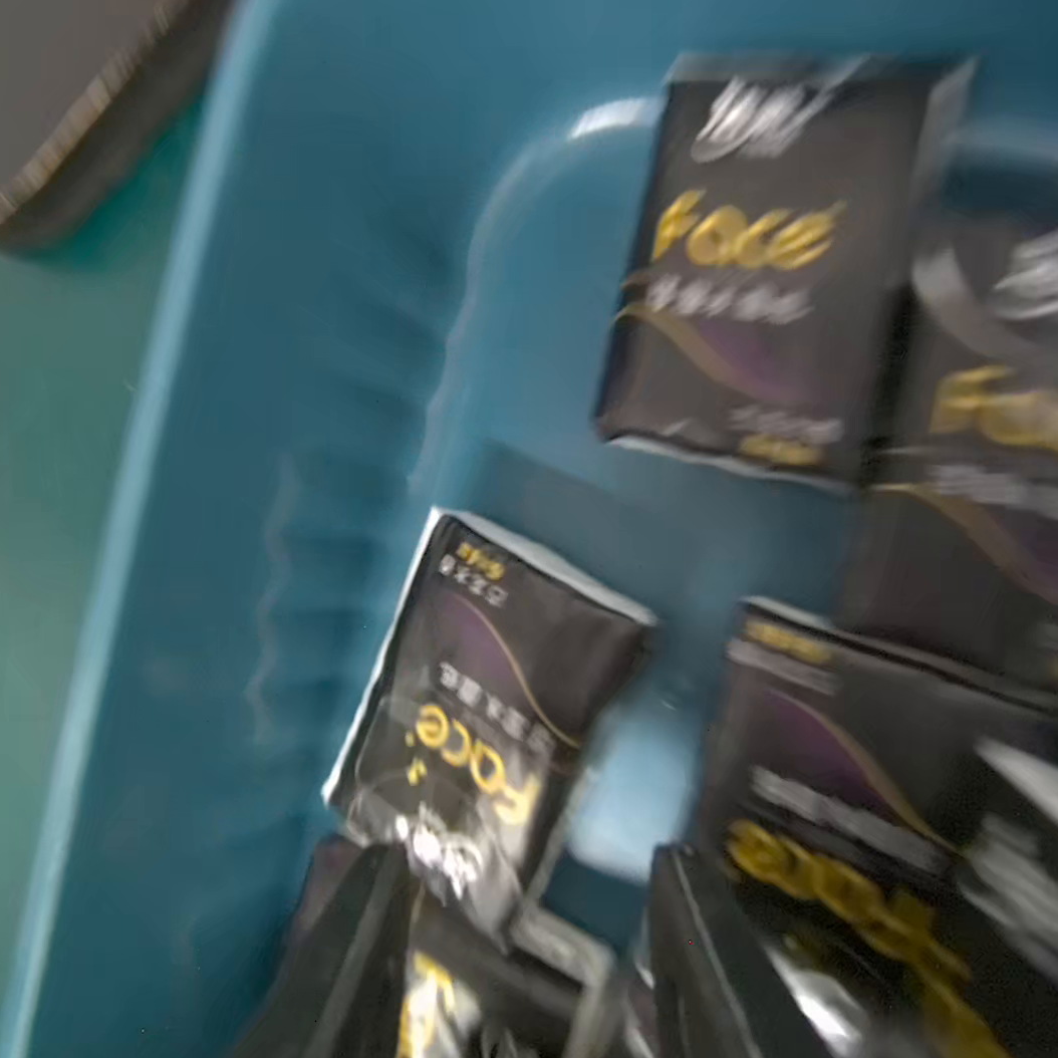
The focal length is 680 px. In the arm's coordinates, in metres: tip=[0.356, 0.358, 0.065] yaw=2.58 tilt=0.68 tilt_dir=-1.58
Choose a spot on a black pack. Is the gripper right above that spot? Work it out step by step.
Black pack: pixel (795, 176)
Going straight down, the gripper lands at: (566, 831)
Gap right in the image: about 0.042 m
Gap up in the image: about 0.103 m
Image right, in the arm's axes = (cos(yaw), sin(yaw)) = (cos(2.58), sin(2.58)) = (-0.846, 0.533)
Image up, in the arm's axes = (-sin(yaw), cos(yaw)) = (-0.533, -0.846)
Move = gap right * image right + gap up * image up = 0.042 * (-0.846, 0.533) + 0.103 * (-0.533, -0.846) = (-0.090, -0.065) m
New position = tip + move = (0.356, 0.358) + (-0.090, -0.065) = (0.266, 0.293) m
Length of the move = sqrt((-0.090)^2 + (-0.065)^2) = 0.111 m
Lined up (within 0.02 m)? 0.111 >= 0.02, so no
